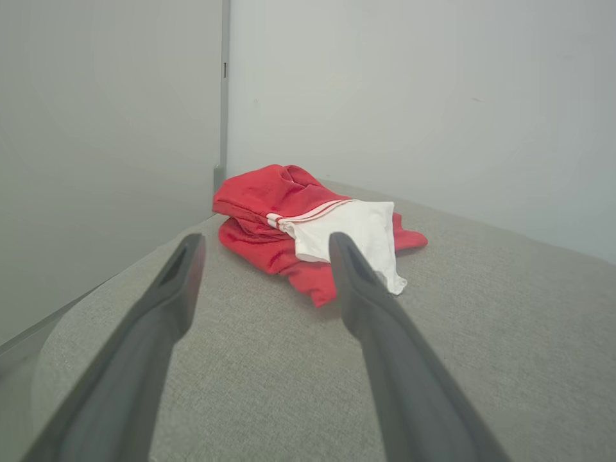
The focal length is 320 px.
Query: Does the spot at pixel (x=119, y=355) fall at a range of less than 10cm from the camera? (yes/no)
Result: Yes.
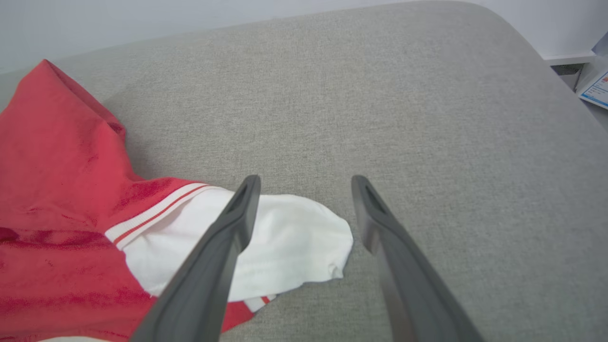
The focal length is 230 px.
Query: Does the spot at pixel (x=68, y=330) fall at a range of less than 7.3cm from the camera? (yes/no)
Result: No.
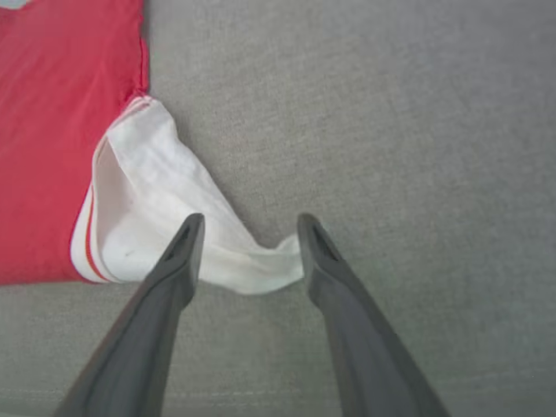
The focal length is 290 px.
Query: Does the spot at pixel (x=443, y=358) fall at a range of less than 7cm from the camera? (yes/no)
Result: No.
